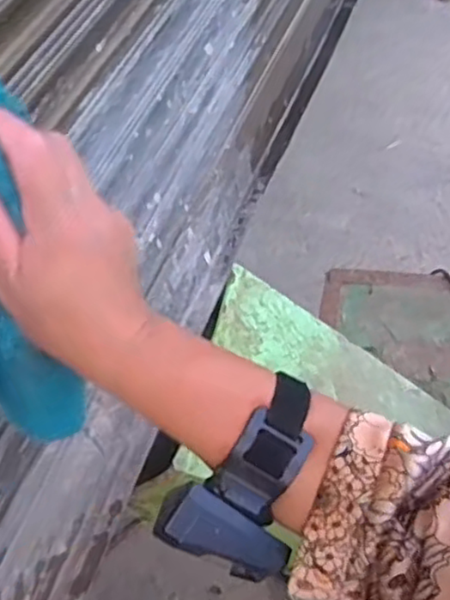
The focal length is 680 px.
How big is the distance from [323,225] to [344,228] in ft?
0.229

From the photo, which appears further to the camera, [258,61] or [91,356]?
[258,61]

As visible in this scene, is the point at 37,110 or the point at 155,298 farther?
the point at 155,298

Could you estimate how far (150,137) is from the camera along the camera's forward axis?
540 mm

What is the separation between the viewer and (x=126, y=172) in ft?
1.677

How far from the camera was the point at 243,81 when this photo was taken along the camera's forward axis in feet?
2.377

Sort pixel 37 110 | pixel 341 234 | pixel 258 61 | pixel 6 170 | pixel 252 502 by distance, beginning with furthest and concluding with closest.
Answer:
pixel 341 234, pixel 258 61, pixel 37 110, pixel 252 502, pixel 6 170

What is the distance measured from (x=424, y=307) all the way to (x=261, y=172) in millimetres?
351

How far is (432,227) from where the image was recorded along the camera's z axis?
84.72 inches

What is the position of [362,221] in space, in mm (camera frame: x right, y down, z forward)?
(438, -246, 2195)

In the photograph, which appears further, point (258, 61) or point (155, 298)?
point (258, 61)

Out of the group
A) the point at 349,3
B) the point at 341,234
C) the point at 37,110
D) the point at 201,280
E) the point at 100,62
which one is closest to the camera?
the point at 37,110

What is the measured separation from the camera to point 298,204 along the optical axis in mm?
2255

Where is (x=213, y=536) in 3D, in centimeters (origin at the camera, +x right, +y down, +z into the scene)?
(-0.6, 12.3, 34.4)

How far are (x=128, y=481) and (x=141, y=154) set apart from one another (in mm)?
258

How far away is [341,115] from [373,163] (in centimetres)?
25.1

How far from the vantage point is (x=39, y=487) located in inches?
18.08

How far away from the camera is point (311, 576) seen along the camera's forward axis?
0.340 metres

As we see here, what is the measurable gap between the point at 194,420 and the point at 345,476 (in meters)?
0.084

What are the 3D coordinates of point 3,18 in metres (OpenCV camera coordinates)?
(-0.108, -0.137, 0.355)

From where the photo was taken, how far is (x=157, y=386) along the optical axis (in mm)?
350

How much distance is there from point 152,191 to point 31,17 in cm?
19.8

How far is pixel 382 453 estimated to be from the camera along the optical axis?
34.5cm
